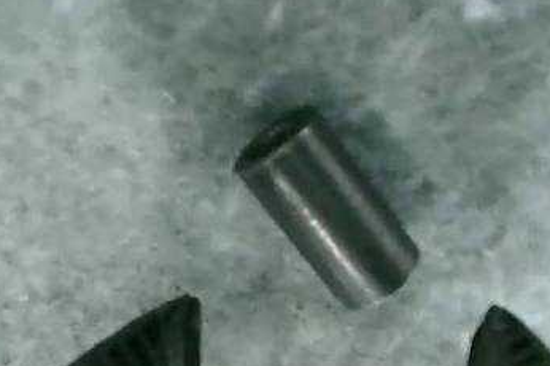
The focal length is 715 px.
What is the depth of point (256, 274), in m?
0.15
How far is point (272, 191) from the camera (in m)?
0.13
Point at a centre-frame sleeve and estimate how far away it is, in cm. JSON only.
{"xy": [328, 209], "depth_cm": 13.3}
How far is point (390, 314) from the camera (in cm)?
14.8
